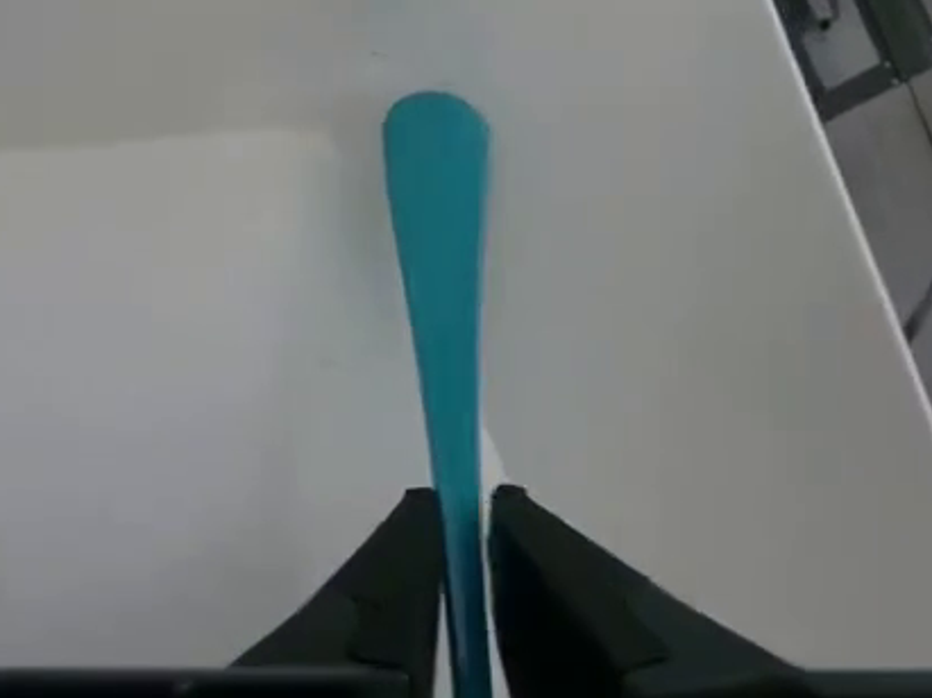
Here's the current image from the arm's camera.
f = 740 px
To face the white bin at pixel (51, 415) head-on, the arm should shift in its camera frame up.
The side offset from the fingertips to the white bin works out to 6.2 cm to the left.
